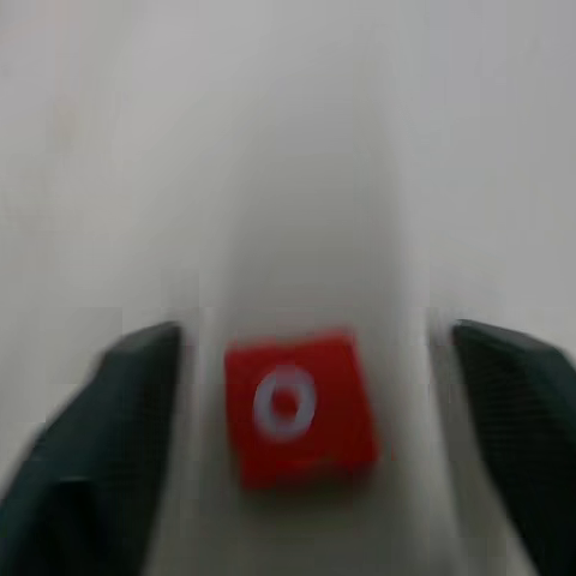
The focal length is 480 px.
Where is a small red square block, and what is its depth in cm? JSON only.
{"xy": [301, 425], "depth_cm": 9.0}
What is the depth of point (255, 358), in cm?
9.7
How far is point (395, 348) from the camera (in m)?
0.102
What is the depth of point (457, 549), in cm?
8.2
